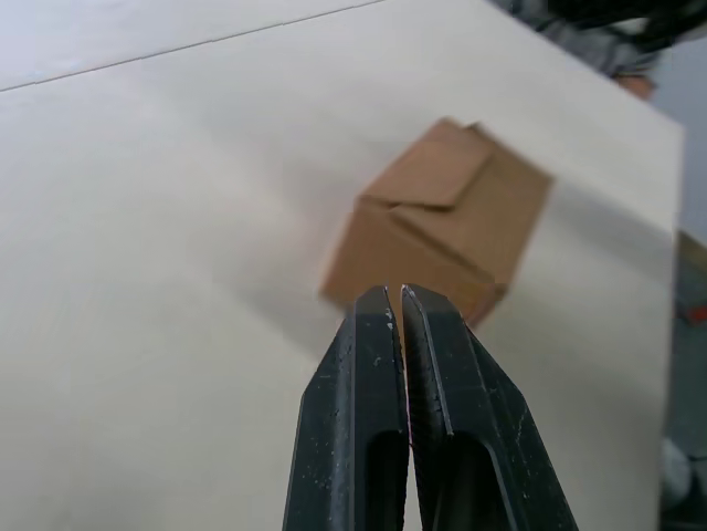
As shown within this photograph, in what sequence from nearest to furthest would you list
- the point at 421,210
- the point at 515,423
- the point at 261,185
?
the point at 515,423
the point at 421,210
the point at 261,185

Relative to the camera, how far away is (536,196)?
207 millimetres

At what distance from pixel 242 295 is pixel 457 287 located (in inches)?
3.51

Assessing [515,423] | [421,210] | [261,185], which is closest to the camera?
[515,423]

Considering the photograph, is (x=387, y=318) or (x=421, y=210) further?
(x=421, y=210)

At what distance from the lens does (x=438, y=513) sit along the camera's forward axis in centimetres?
6.1

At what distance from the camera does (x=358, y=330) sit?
0.072m

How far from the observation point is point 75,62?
0.228 metres

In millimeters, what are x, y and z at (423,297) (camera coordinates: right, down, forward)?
(13, 6, 83)

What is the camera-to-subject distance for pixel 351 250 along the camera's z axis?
17.5cm

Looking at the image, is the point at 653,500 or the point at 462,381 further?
the point at 653,500

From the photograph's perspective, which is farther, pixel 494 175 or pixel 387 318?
pixel 494 175

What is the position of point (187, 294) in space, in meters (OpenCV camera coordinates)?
(-0.067, 0.012, 0.177)

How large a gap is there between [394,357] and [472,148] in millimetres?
166

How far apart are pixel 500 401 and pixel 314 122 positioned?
10.19 inches

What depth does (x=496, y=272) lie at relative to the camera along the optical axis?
0.159 meters

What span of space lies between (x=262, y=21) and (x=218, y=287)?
240mm

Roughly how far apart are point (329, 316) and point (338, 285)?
1.5 centimetres

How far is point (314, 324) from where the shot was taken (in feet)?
0.615

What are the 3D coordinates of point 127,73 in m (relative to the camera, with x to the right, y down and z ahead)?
(-0.133, -0.113, 0.254)

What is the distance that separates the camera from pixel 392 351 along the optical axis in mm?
69

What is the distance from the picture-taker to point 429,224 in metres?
0.163

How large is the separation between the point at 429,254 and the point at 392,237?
1.5cm
